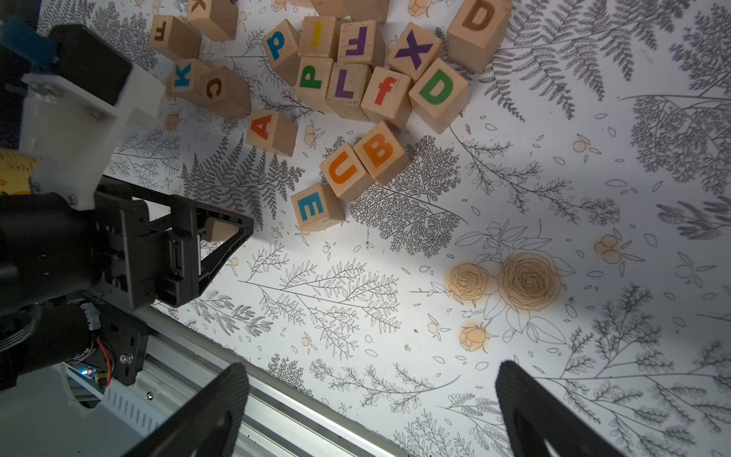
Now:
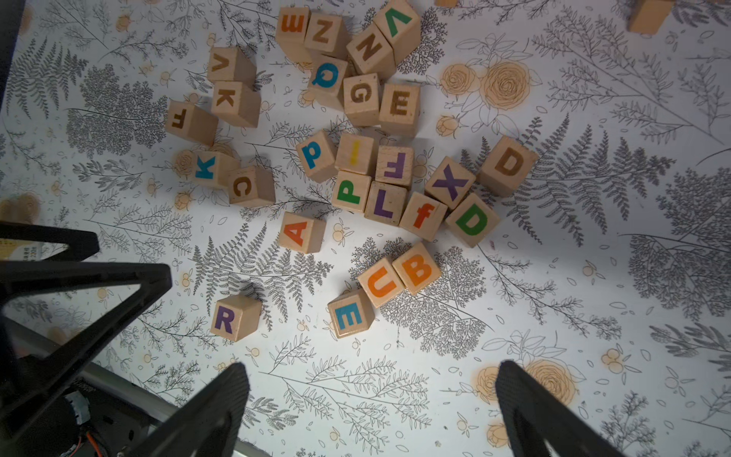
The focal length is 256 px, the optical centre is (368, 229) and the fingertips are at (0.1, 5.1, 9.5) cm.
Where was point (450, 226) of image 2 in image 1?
[415, 100]
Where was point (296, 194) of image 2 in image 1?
[270, 101]
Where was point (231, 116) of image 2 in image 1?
[206, 22]
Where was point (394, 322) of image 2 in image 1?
[364, 222]
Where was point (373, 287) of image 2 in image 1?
[334, 174]
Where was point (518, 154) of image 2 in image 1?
[489, 4]
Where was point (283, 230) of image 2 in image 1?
[251, 126]
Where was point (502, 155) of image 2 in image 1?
[470, 9]
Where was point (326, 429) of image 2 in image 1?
[298, 335]
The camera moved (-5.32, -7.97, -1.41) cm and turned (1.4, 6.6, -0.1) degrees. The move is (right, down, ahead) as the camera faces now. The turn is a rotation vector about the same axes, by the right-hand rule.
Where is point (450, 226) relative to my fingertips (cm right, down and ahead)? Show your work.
Same point in image 1: (415, 100)
Lens distortion: small
With the camera's turn undone = (415, 100) rotated by (-1.4, -6.6, 0.1) degrees = (385, 110)
Shift in y = 110 - 226 = -116 px
Pixels from centre = 110 - 229 = -119 px
Depth = (focal length * move down - pixels from centre * move ahead) / shift = (256 * (-7.97) - (-119) * (-1.41)) / (-116) = (-2040.32 - 167.79) / (-116) = -2208.11 / (-116) = 19.0 cm
Right of the camera = (x - centre x) * depth / focal length = (450 - 368) * 19.0 / 256 = 6.1 cm
Down from the camera = (y - centre y) * depth / focal length = (226 - 229) * 19.0 / 256 = -0.2 cm
From the fingertips = (right, down, depth) - fingertips = (6.1, -0.2, 19.0) - (0.1, 5.1, 9.5) = (6.0, -5.3, 9.5) cm
Would closing now pinch that exact spot? no
